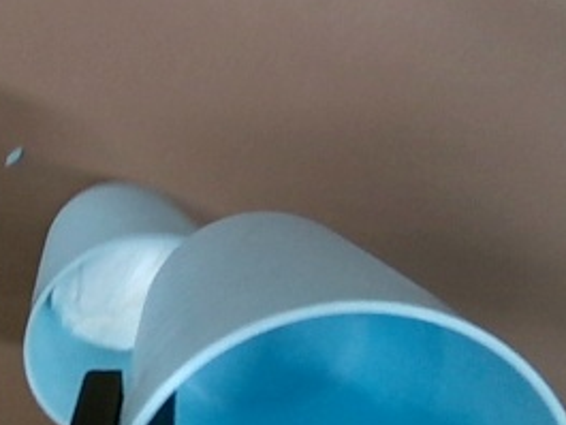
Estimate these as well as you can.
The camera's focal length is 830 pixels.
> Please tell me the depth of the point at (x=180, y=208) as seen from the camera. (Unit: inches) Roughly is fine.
~13 inches.
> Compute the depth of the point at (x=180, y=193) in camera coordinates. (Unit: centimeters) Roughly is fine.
~33 centimeters.
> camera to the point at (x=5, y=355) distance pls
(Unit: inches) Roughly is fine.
~13 inches.
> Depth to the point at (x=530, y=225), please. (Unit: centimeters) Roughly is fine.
~38 centimeters.
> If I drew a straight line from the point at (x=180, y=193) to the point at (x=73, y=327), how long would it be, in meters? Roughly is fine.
~0.07 meters.
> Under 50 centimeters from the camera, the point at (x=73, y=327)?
Yes.
